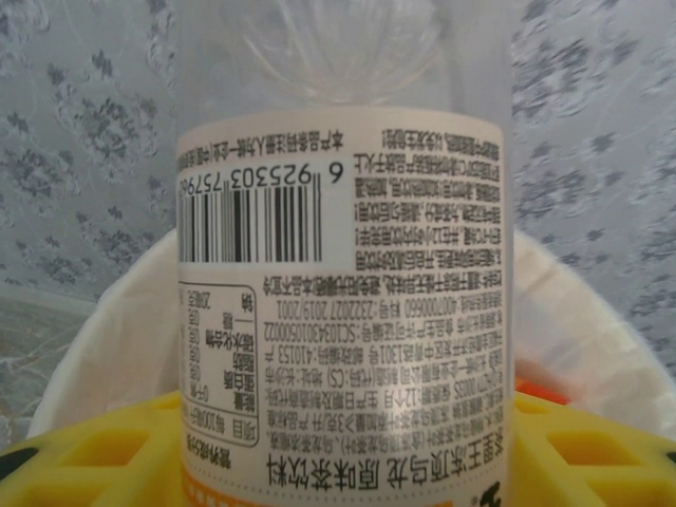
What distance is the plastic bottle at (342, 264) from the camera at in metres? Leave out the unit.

0.053

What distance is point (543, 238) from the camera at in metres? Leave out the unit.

0.316

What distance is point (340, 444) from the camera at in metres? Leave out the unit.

0.053

